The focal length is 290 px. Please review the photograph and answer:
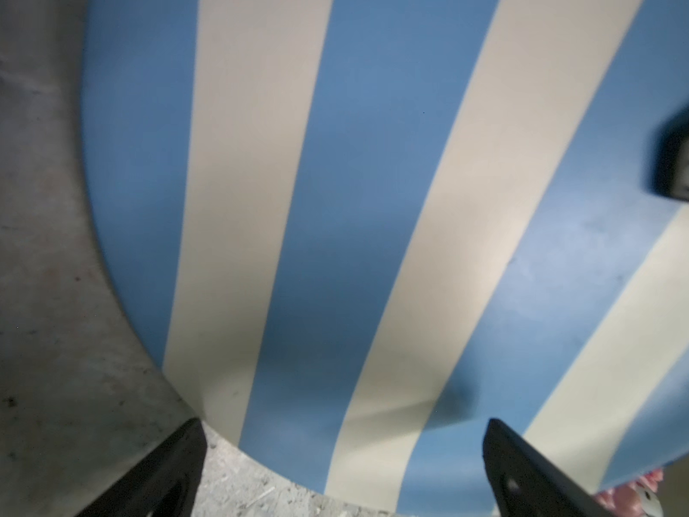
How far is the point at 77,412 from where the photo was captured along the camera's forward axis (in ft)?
0.286

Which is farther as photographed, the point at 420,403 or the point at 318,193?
the point at 420,403

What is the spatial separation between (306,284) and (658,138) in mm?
90

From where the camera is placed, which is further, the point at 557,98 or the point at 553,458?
the point at 553,458

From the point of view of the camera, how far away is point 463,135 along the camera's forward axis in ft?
0.215

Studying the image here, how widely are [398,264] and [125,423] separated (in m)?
0.100

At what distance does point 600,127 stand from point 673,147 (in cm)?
1.6

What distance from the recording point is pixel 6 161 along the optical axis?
0.076 m

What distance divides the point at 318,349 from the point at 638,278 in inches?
3.62

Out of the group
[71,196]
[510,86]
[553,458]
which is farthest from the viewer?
[553,458]

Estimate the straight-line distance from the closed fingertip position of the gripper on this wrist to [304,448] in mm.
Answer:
23

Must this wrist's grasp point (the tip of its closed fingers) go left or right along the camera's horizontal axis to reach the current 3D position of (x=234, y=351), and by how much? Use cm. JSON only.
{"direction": "left", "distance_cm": 3.4}

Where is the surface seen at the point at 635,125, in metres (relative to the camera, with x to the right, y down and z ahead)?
(0.064, -0.027, 0.065)

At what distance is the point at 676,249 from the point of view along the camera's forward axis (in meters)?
0.074

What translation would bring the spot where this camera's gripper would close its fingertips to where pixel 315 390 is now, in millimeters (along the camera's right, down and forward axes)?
(-9, -11, 5)

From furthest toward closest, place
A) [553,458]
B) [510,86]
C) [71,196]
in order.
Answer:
1. [553,458]
2. [71,196]
3. [510,86]

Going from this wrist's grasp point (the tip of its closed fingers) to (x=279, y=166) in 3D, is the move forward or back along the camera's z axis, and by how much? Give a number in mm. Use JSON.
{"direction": "back", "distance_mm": 18}

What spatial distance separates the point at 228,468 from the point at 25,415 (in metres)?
0.063

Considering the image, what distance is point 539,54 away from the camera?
0.061 m

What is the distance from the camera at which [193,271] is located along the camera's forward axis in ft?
0.272

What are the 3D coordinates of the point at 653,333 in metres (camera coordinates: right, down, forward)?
(0.091, 0.021, 0.085)

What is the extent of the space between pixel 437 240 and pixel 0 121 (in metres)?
0.117

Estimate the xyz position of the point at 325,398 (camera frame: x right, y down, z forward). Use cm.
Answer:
(-0.7, 4.5, 9.9)

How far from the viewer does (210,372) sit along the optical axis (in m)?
0.093

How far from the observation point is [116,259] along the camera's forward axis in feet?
0.270

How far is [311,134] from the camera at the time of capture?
0.070 metres

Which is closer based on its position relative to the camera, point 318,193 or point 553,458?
point 318,193
